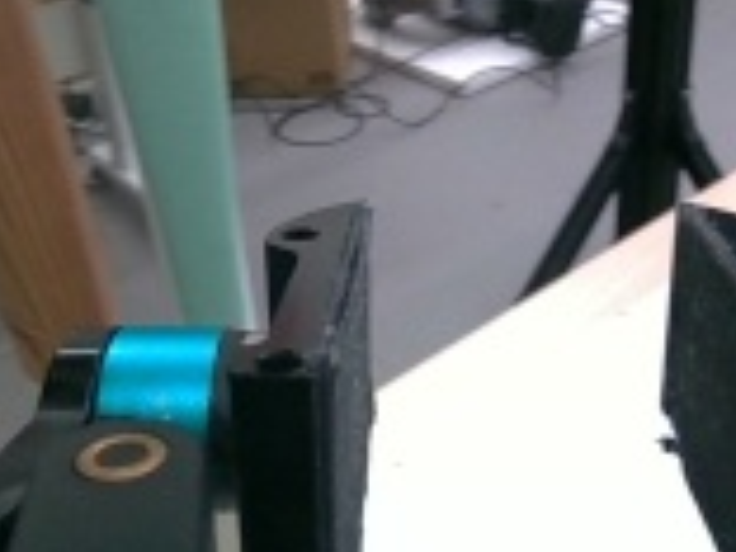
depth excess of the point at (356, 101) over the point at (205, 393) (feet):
7.9
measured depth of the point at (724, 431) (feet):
0.3
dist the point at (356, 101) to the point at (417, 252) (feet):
2.3
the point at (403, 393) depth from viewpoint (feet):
2.1
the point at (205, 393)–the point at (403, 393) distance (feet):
1.8
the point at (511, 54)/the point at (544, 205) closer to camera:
point at (544, 205)
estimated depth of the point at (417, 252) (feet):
6.3
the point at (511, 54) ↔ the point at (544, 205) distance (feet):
2.3
